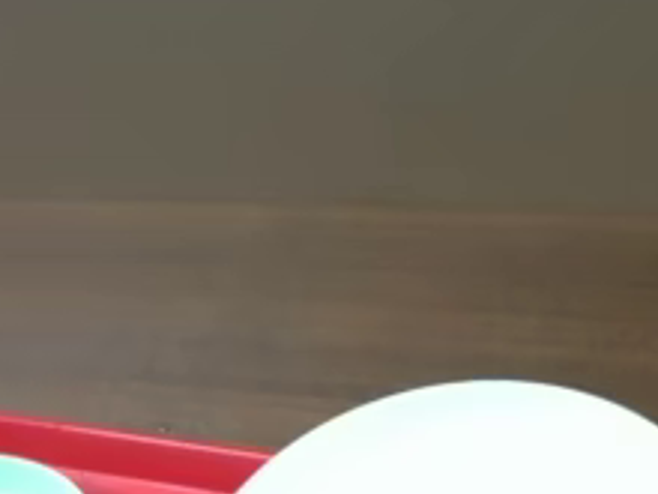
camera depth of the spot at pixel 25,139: 31 inches
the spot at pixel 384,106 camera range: 26 inches
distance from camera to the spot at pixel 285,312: 22 inches
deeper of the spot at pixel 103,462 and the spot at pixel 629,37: the spot at pixel 629,37
